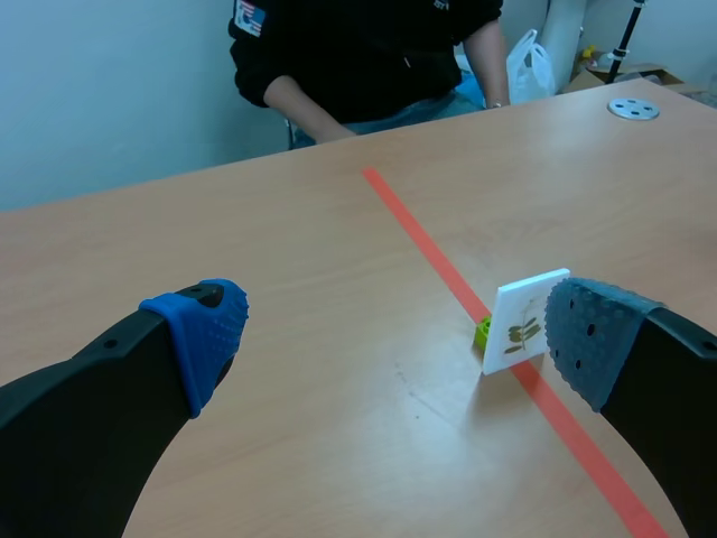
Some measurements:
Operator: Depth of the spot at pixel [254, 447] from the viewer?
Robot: That's 0.329 metres.
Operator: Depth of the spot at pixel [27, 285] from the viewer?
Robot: That's 0.457 metres.
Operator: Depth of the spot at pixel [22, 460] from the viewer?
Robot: That's 0.060 metres.
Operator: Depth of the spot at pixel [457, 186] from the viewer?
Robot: That's 0.567 metres.
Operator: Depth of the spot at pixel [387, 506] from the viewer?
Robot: That's 0.298 metres.
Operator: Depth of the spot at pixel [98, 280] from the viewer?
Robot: That's 0.459 metres.
